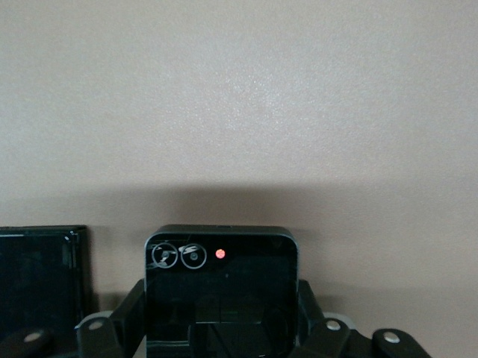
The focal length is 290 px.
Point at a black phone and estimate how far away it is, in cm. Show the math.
Pixel: (221, 283)
Opposite edges: (145, 291), (297, 291)
Size in pixels = 297 - 145 = 152 px
Actual size ~ 6.9 cm
Depth = focal length * actual size / size in pixels = 290 * 6.9 / 152 = 13.2 cm
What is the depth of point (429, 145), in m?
0.141
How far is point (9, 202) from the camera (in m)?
0.146
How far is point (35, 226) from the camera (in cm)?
14.5
